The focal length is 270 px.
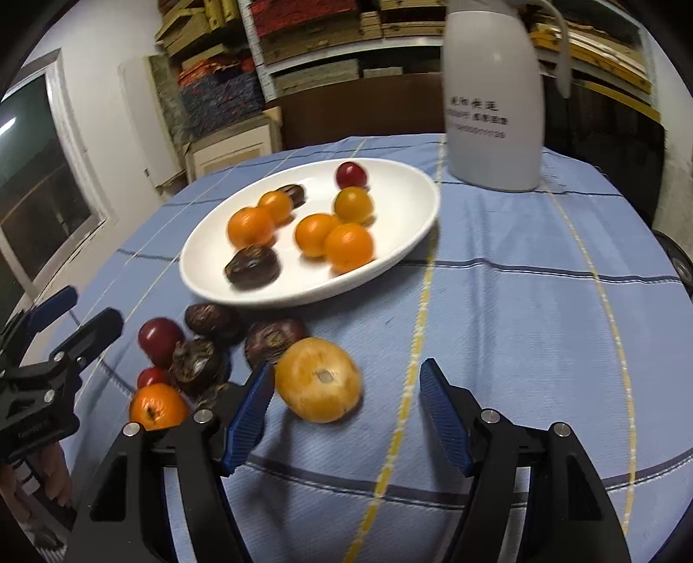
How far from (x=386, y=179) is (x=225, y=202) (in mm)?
199

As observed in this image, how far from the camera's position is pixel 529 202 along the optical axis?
246 millimetres

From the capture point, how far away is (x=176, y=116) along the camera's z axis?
104.7 cm

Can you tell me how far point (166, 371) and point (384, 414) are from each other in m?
0.156

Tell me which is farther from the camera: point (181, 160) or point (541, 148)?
point (181, 160)

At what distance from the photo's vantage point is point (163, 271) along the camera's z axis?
286mm

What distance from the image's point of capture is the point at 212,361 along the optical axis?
150 millimetres

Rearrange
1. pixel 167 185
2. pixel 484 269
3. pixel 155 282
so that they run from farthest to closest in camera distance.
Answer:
pixel 167 185 > pixel 155 282 > pixel 484 269

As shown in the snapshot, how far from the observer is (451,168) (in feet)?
1.027

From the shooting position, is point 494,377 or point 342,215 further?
point 342,215

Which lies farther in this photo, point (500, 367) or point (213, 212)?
point (213, 212)

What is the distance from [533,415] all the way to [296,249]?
22.0 centimetres

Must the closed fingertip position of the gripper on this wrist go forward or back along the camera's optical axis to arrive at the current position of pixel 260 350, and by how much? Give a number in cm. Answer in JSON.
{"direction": "forward", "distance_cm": 2.0}

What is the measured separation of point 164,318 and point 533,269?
0.290 meters

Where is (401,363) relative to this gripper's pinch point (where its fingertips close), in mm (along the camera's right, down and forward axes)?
(29, 3, 19)

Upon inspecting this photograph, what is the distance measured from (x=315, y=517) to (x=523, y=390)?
0.127 meters

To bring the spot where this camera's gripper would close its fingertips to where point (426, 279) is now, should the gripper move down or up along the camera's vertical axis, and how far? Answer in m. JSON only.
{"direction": "up", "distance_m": 0.048}

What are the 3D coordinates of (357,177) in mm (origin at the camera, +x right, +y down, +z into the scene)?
(10, -129, 273)

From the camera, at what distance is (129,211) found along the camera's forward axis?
3.186ft

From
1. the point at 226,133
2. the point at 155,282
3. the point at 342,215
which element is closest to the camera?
the point at 342,215

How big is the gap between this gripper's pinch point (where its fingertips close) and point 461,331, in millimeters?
74

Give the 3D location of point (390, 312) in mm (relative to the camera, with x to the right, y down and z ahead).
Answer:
(28, 12, 177)

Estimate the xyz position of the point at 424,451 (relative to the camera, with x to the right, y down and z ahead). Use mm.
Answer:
(37, 75, 109)

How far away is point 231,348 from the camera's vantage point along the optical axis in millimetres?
178

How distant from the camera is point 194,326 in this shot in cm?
15.9

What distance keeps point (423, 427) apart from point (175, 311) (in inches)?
9.36

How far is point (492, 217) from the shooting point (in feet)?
0.767
